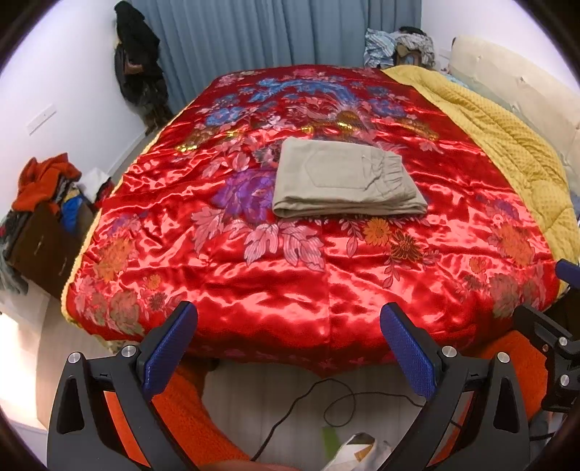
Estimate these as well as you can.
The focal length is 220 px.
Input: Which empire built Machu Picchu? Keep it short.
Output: The Inca Empire
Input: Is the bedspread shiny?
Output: Yes, the bedspread has a shiny, satin-like surface.
Input: which is nearer, point (x=259, y=332) or the beige pants at (x=344, y=180)
Output: Point (x=259, y=332)
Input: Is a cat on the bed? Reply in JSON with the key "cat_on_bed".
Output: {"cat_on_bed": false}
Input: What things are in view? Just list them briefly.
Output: Bed, floral bedspread, folded beige cloth, hanging dark garment, piled clothes, black cable, gripper parts
